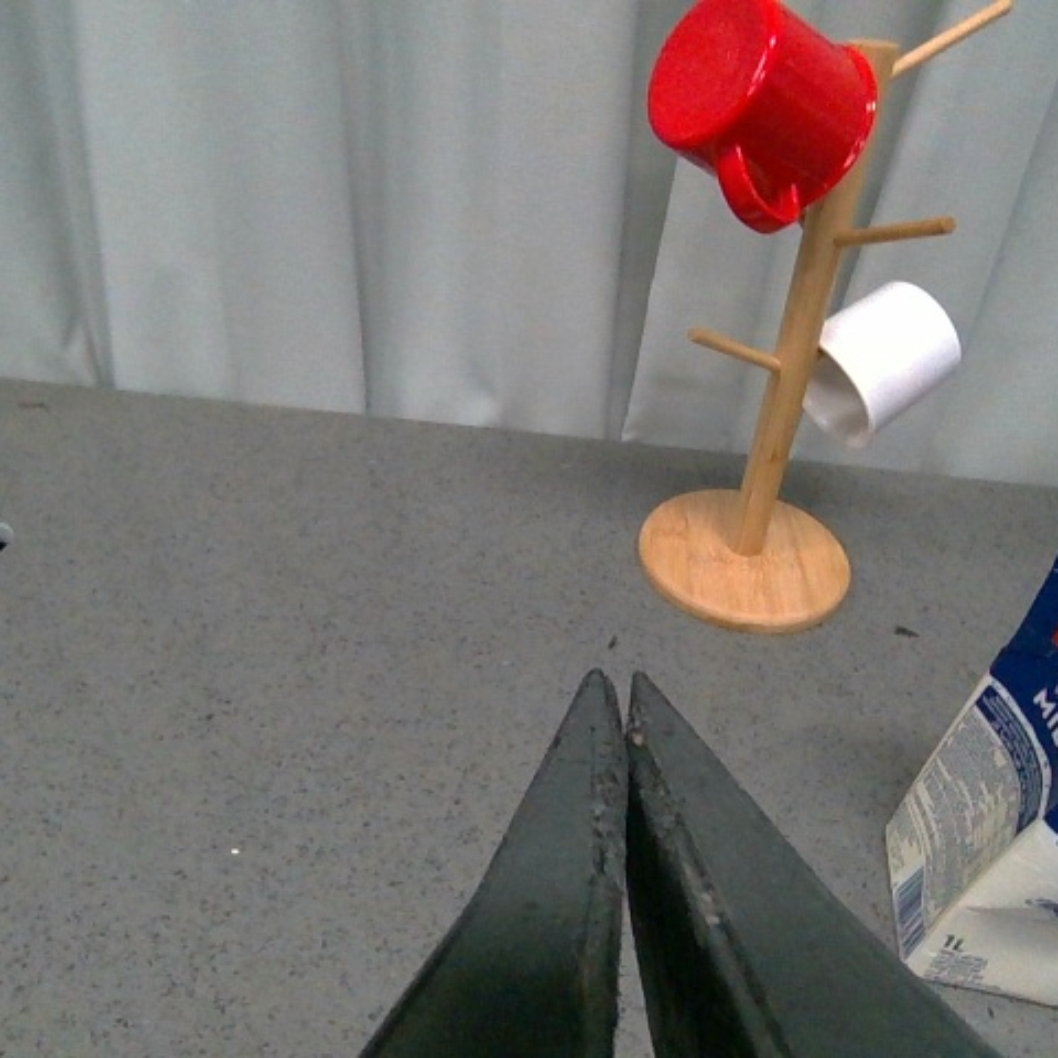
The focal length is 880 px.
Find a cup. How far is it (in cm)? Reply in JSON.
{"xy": [889, 347], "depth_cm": 45.8}
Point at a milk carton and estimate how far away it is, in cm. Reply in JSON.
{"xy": [1056, 836], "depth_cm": 27.4}
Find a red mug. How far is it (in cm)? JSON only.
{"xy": [757, 98], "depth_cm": 33.3}
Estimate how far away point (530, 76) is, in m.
0.524
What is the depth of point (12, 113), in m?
0.582
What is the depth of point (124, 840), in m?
0.374
